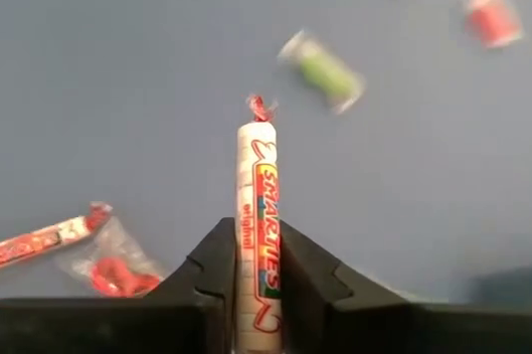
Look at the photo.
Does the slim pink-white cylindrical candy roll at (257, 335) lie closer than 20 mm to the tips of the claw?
no

